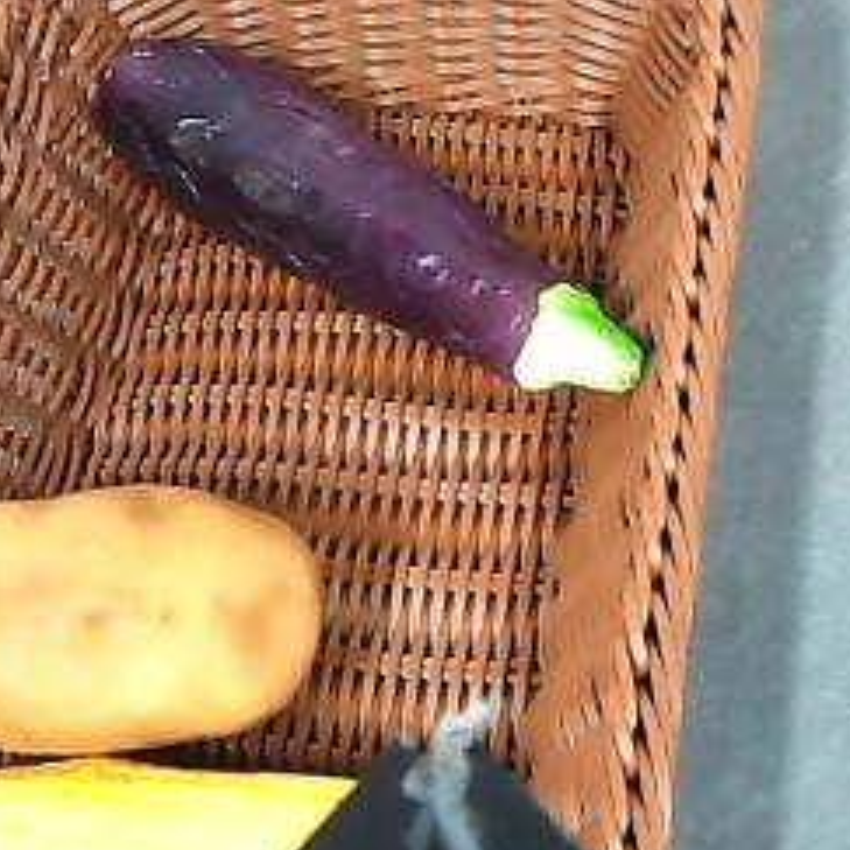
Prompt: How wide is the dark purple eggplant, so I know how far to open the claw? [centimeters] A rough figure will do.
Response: 4 centimetres.

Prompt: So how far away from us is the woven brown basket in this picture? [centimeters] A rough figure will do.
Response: 38 centimetres.

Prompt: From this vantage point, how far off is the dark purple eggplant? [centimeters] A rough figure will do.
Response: 37 centimetres.

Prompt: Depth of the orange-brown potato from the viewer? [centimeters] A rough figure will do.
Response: 32 centimetres.

